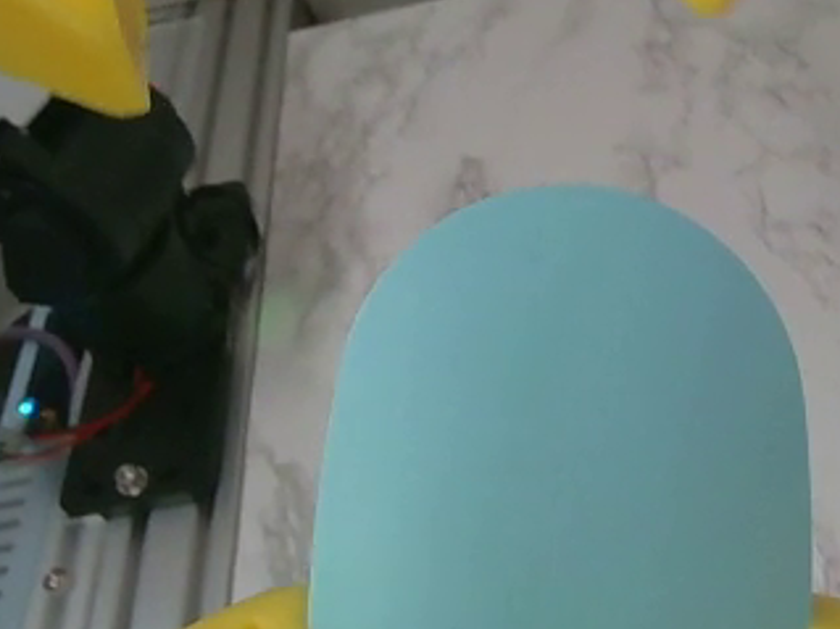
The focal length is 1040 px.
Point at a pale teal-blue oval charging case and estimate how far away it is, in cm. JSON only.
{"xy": [559, 553], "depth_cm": 8.1}
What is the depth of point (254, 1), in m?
0.723
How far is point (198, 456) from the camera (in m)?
0.461
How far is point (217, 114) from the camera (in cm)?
64.3
